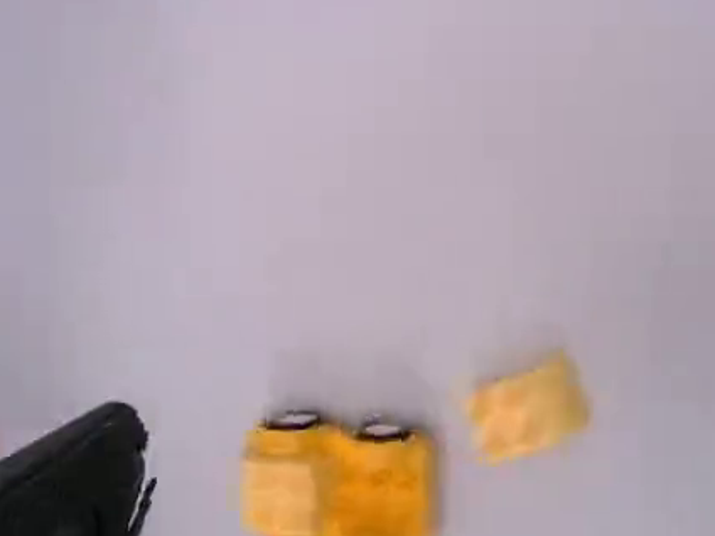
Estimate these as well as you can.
[request] To wedge a folded napkin into the gap between the block at [526, 407] and the car at [336, 482], which side of the car at [336, 482] should it go against, from the camera's view: left or right?
[reply] right
[request] When passing the car at [336, 482] over to the block at [526, 407], does the object travel rightward in the photo?
[reply] yes
